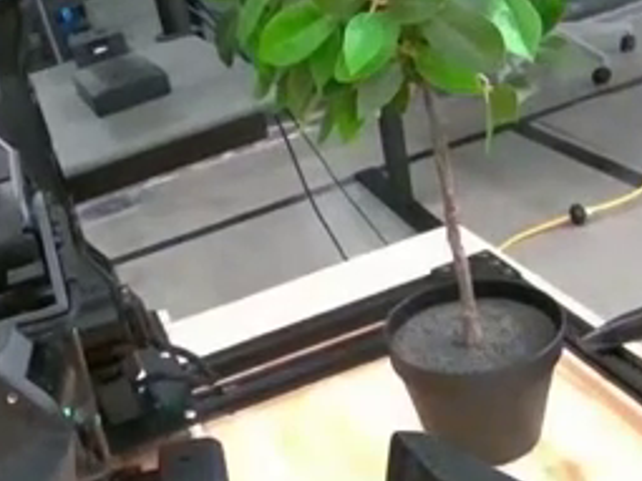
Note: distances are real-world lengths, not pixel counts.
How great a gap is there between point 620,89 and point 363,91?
348.2 cm

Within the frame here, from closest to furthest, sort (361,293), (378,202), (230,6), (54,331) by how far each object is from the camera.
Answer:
(54,331) < (230,6) < (361,293) < (378,202)

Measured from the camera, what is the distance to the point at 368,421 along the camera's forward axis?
683 mm

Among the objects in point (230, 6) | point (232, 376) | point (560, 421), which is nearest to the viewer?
point (230, 6)

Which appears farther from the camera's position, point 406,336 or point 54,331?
point 406,336

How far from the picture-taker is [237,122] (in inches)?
41.84

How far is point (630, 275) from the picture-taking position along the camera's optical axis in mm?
2399

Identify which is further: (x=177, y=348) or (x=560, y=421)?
(x=177, y=348)

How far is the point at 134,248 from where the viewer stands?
3154 millimetres

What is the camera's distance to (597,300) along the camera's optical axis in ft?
7.623

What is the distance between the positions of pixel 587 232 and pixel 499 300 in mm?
2111

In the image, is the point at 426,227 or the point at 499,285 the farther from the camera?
the point at 426,227

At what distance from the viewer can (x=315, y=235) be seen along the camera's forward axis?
9.659ft

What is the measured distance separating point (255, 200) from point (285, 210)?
0.189 m

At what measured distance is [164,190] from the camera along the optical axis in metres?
3.651

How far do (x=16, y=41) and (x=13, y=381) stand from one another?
10.01 inches

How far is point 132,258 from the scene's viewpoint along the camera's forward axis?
3.064m

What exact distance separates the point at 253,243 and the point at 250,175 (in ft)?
2.237

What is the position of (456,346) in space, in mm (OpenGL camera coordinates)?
(93, -76, -604)

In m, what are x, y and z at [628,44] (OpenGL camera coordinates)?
(1.247, 0.805, -3.822)

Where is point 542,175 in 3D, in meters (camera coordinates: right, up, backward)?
(0.747, 0.217, -3.088)

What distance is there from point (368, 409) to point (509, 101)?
0.969 feet

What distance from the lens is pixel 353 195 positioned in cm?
323.1
